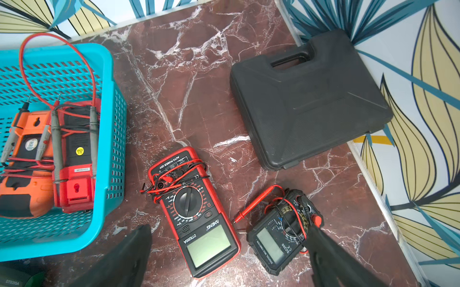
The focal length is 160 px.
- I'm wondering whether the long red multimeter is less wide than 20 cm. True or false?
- true
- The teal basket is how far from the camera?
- 20.5 cm
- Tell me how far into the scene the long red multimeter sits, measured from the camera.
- 25.6 cm
